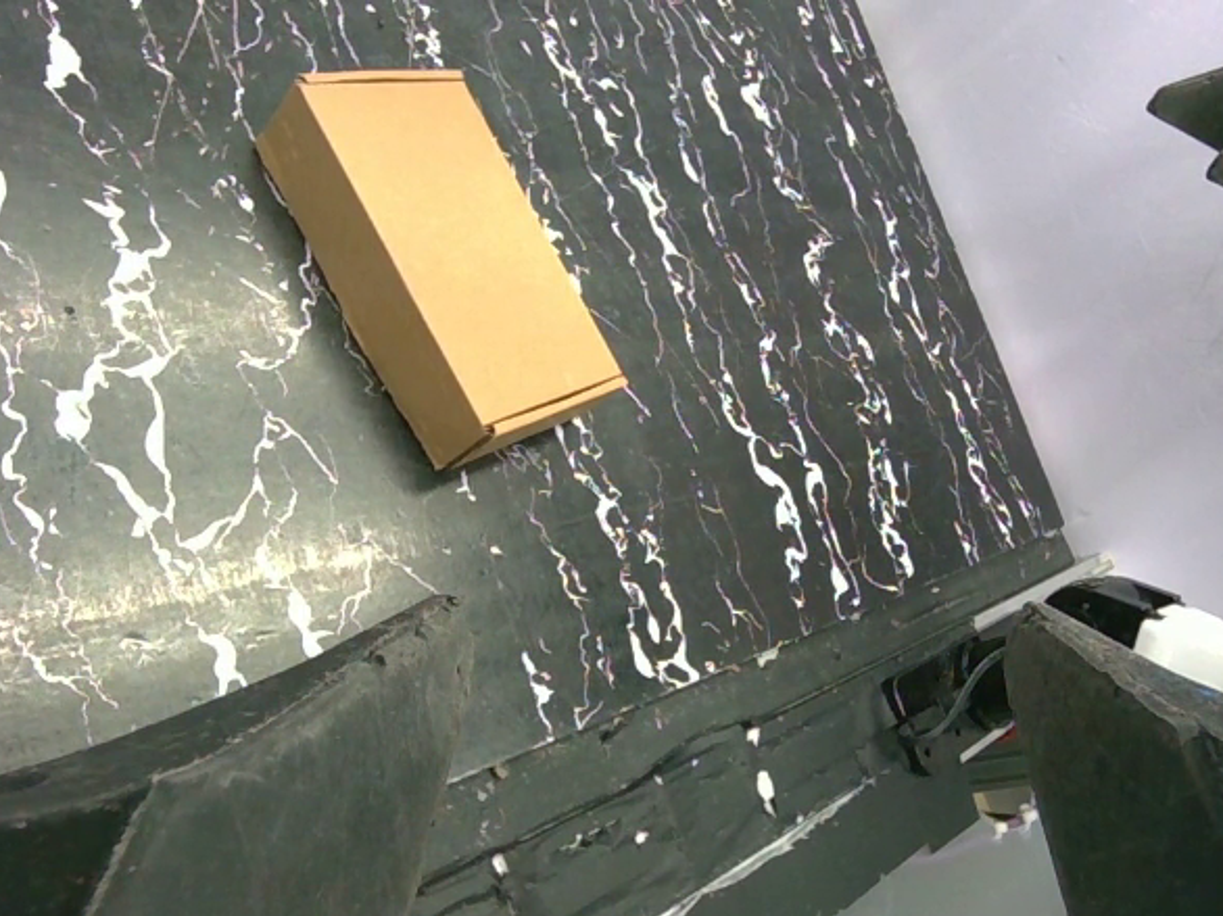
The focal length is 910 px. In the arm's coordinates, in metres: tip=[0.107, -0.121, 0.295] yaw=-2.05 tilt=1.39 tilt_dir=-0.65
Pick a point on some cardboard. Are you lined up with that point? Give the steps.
Cardboard: at (468, 318)
Going straight down, the gripper lands at: (233, 797)
Offset right in the image ≈ 0.038 m
Offset up in the image ≈ 0.213 m
Image right, in the arm's axes = (cos(yaw), sin(yaw)) = (cos(-2.05), sin(-2.05)) = (-0.461, -0.887)
Image up, in the arm's axes = (-sin(yaw), cos(yaw)) = (0.887, -0.461)
Move = offset right · image right + offset up · image up = 0.038 · (-0.461, -0.887) + 0.213 · (0.887, -0.461) = (0.171, -0.132) m
Goal = tip + move = (0.107, -0.121) + (0.171, -0.132) = (0.278, -0.253) m
Length of the move = √(0.171² + (-0.132)²) = 0.216 m
Lined up (within 0.02 m)? 0.216 ≥ 0.02, so no
